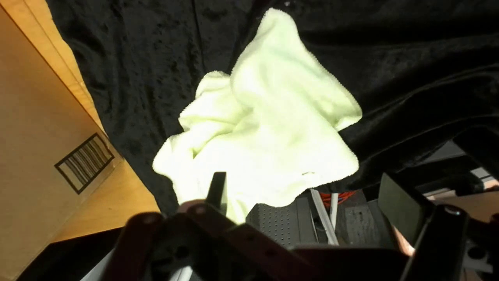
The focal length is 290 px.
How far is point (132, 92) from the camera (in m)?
0.329
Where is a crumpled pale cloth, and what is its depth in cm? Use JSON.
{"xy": [273, 117], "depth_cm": 28.2}
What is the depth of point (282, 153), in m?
0.296
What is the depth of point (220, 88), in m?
0.300
